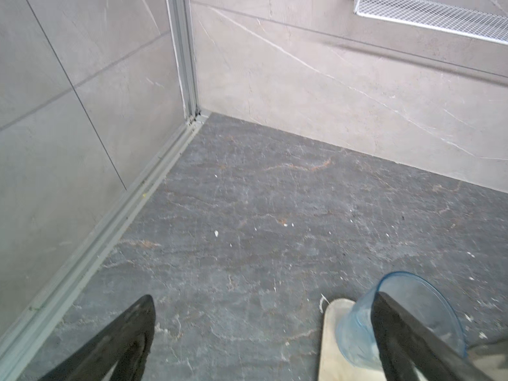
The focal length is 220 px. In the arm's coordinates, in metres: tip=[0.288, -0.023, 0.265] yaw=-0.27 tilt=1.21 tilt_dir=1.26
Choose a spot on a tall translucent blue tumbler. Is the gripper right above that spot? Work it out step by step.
Tall translucent blue tumbler: pixel (410, 289)
Where the gripper would land: (240, 369)
Offset right in the image ~ 0.179 m
Offset up in the image ~ 0.054 m
Image right, in the arm's axes = (cos(yaw), sin(yaw)) = (cos(-0.27), sin(-0.27)) = (0.964, -0.267)
Image up, in the arm's axes = (-sin(yaw), cos(yaw)) = (0.267, 0.964)
Move = offset right * image right + offset up * image up = 0.179 * (0.964, -0.267) + 0.054 * (0.267, 0.964) = (0.187, 0.004) m
New position = tip + move = (0.288, -0.023) + (0.187, 0.004) = (0.475, -0.019) m
Length of the move = sqrt(0.187**2 + 0.004**2) = 0.187 m
Lined up (within 0.02 m)? 0.187 >= 0.02, so no
